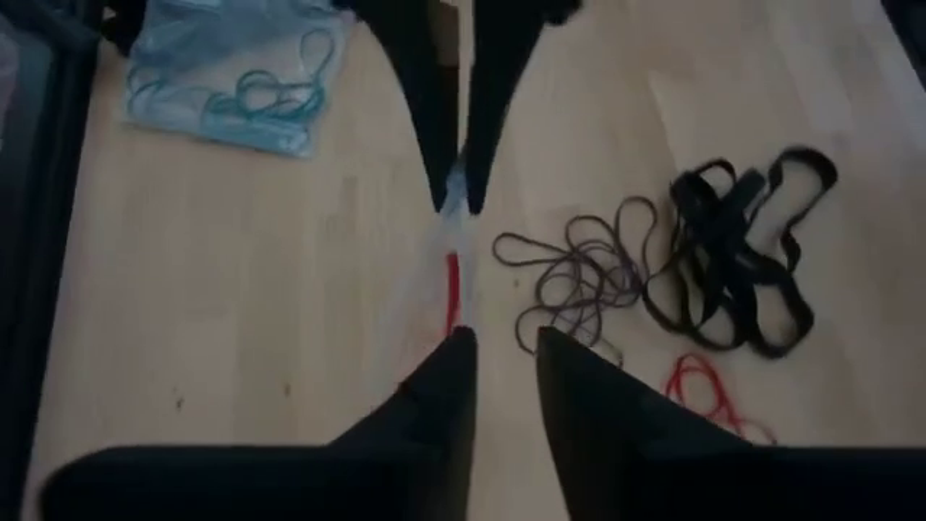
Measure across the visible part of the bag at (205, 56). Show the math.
True size ≈ 15.9 cm
Edges: (135, 42), (331, 83)
Size in pixels = sqrt((331 - 135)^2 + (83 - 42)^2) = 200 px
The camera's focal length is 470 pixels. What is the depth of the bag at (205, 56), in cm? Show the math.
Distance from the camera = focal length * true size / size in pixels = 470 * 15.9 / 200 = 37.4 cm
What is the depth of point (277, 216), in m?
0.353
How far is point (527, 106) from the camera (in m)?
0.392
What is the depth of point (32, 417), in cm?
30.0
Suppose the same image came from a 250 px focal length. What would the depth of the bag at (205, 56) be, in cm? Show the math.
Distance from the camera = focal length * true size / size in pixels = 250 * 15.9 / 200 = 19.9 cm
